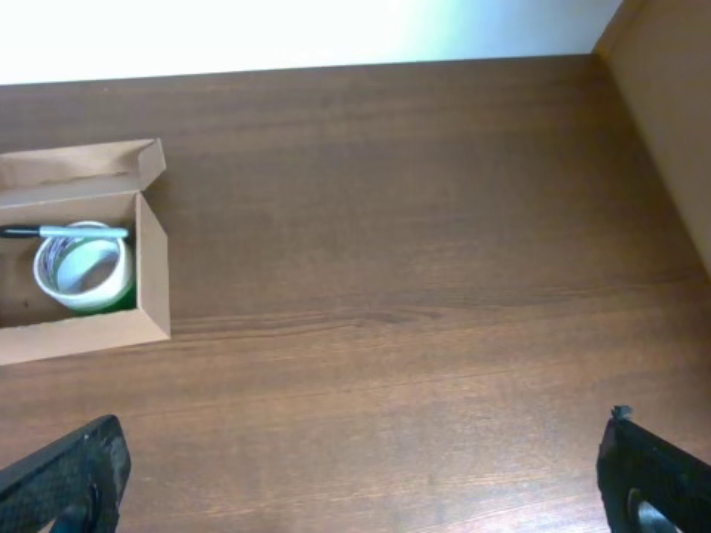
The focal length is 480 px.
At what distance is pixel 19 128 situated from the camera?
658 mm

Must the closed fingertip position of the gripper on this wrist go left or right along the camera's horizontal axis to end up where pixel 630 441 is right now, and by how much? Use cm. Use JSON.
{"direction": "right", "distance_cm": 4.7}

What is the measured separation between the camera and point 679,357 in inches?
22.88

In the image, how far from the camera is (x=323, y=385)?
536 millimetres

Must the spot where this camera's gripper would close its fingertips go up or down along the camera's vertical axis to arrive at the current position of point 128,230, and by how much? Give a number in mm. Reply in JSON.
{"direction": "up", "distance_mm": 77}

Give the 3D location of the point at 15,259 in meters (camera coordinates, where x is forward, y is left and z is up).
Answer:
(0.575, 0.405, 0.008)

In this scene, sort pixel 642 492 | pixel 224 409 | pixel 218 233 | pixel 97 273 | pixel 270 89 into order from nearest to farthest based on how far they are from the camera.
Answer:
pixel 642 492 → pixel 224 409 → pixel 97 273 → pixel 218 233 → pixel 270 89

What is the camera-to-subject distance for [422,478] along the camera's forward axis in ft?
1.648

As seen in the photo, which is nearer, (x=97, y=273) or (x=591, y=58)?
(x=97, y=273)

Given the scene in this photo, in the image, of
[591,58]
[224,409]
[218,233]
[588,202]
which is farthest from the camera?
[591,58]

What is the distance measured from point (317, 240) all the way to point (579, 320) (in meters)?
0.344

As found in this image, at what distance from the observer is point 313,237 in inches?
24.26

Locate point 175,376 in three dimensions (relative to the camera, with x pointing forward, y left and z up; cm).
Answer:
(52.9, 19.7, -12.1)

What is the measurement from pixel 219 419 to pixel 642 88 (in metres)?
0.762

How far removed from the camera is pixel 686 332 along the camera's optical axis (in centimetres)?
59.7

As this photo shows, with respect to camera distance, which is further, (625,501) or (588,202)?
(588,202)

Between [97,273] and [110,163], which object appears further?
[110,163]

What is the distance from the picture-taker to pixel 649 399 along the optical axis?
556 millimetres

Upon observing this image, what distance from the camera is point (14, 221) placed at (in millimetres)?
514

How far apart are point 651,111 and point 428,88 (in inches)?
13.28

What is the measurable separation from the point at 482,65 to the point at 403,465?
62.1 cm

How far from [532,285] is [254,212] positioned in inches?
14.57

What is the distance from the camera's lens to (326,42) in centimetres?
71.3

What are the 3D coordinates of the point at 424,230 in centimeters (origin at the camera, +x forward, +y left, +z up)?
(63.4, -9.1, 4.8)

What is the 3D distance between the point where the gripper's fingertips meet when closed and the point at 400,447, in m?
0.451

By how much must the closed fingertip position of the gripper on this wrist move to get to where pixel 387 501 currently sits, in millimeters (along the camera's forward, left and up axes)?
(396, -31, -206)

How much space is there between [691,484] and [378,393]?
482 millimetres
